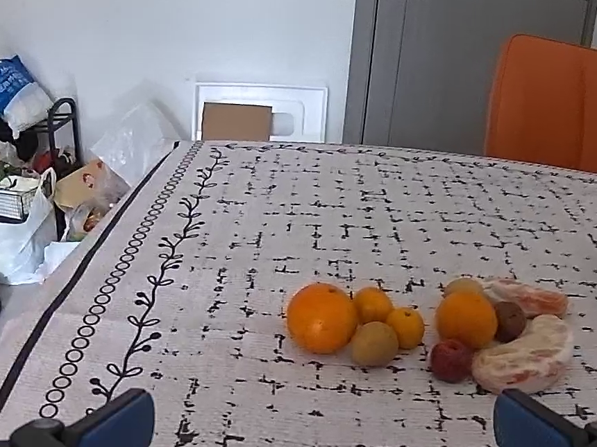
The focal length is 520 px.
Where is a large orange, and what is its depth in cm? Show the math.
Position in the image: (322, 319)
Opposite edges: (286, 318), (357, 318)
Span in pixels = 357 − 286 = 71 px
Actual span ≈ 4.0 cm
Depth = focal length × actual span / span in pixels = 520 × 4.0 / 71 = 29.3 cm
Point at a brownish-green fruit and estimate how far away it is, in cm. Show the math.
Position in the image: (375, 341)
Opposite edges: (350, 344), (398, 344)
Span in pixels = 398 − 350 = 48 px
Actual span ≈ 2.7 cm
Depth = focal length × actual span / span in pixels = 520 × 2.7 / 48 = 29.2 cm
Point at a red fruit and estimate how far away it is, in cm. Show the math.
Position in the image: (449, 360)
Opposite edges: (446, 382), (455, 340)
Span in pixels = √((455 − 446)² + (382 − 340)²) = 43 px
Actual span ≈ 2.4 cm
Depth = focal length × actual span / span in pixels = 520 × 2.4 / 43 = 29.0 cm
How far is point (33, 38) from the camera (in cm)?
154.6
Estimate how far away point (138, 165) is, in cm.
156.9
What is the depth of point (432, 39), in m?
1.611
